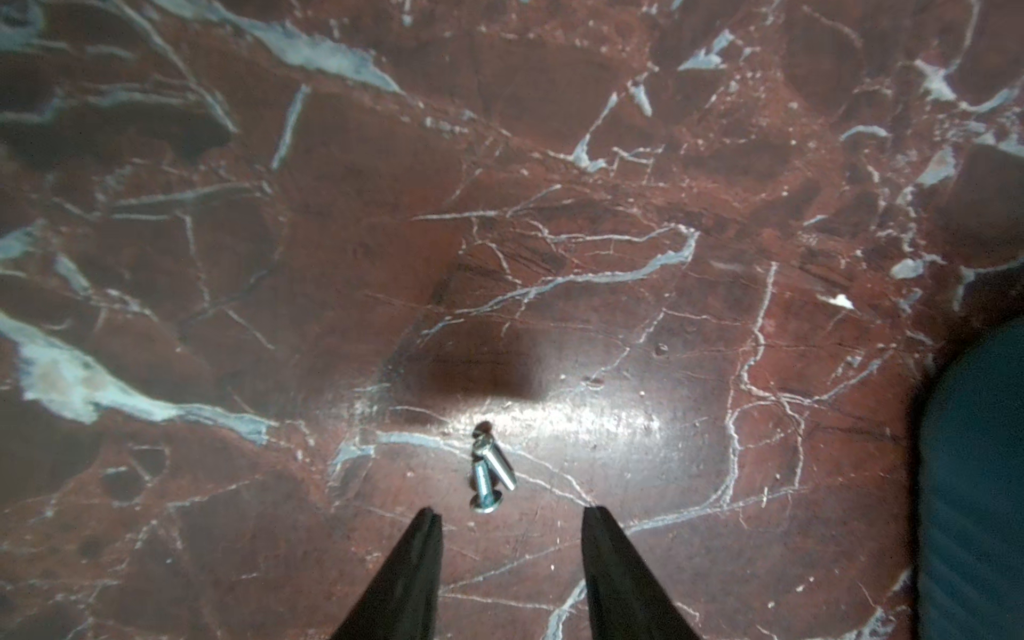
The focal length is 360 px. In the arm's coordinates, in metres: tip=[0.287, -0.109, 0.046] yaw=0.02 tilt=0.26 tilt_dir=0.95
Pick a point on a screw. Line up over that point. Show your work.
Screw: at (485, 501)
Where the gripper would land: (497, 448)
Offset right in the image ≈ -0.004 m
Offset up in the image ≈ -0.019 m
Image right, in the arm's axes = (cos(yaw), sin(yaw)) = (cos(0.02), sin(0.02)) = (1.000, 0.020)
Image up, in the arm's axes = (-sin(yaw), cos(yaw)) = (-0.020, 1.000)
Move = offset right × image right + offset up × image up = -0.004 × (1.000, 0.020) + (-0.019) × (-0.020, 1.000) = (-0.004, -0.019) m
New position = tip + move = (0.287, -0.109) + (-0.004, -0.019) = (0.283, -0.128) m
Length of the move = √((-0.004)² + (-0.019)²) = 0.019 m
Already lined up (within 0.02 m)? 0.019 < 0.02, so yes
